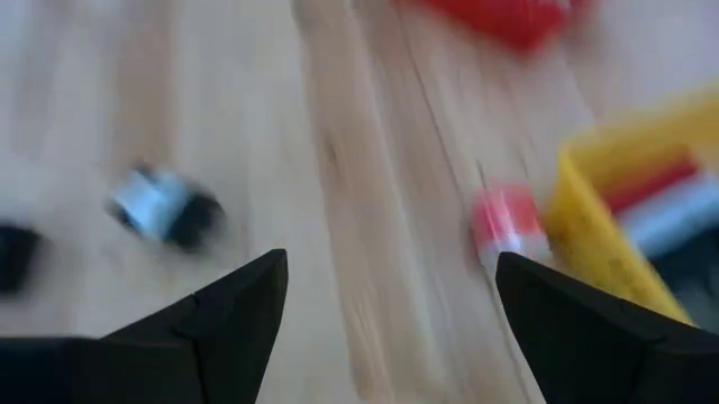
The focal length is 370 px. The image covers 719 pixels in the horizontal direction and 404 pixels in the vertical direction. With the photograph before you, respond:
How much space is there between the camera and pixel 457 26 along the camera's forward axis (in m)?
0.254

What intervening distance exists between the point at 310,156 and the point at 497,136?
11.3 centimetres

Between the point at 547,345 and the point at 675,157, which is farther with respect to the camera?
the point at 675,157

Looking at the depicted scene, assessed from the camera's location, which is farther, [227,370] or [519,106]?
[519,106]

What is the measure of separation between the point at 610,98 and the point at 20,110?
38.1 cm

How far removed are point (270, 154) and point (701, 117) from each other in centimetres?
22.7

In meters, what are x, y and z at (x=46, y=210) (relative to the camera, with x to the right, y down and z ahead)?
(-0.183, 0.004, 0.211)

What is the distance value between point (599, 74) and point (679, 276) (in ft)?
0.462

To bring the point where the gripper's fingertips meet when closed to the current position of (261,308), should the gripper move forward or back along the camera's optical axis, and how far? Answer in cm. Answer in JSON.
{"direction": "back", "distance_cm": 2.4}

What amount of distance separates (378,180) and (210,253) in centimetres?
10.2

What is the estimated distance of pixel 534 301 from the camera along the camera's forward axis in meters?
0.087

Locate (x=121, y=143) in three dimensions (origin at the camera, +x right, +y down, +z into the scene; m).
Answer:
(-0.149, -0.038, 0.226)

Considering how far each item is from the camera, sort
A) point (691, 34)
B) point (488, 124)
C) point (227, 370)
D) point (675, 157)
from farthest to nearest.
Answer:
point (691, 34) → point (488, 124) → point (675, 157) → point (227, 370)

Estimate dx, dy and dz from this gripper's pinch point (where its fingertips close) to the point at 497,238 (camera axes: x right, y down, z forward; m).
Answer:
(0.053, -0.002, 0.060)

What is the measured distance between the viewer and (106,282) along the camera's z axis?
194mm

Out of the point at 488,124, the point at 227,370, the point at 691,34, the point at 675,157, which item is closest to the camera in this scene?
the point at 227,370

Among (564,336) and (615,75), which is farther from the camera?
(615,75)

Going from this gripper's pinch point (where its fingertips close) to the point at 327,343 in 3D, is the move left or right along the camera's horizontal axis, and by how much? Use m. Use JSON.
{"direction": "left", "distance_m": 0.027}

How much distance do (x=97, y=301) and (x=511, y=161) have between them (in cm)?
24.2

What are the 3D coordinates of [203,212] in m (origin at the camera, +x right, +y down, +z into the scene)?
(-0.082, 0.005, 0.191)

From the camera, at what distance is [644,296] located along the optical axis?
0.454 ft

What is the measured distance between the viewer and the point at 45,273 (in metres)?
0.197

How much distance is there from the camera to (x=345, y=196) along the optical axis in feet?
0.684

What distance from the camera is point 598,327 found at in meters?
0.067

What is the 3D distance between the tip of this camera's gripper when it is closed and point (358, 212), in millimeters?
97

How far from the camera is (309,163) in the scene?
217mm

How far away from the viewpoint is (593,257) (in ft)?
0.537
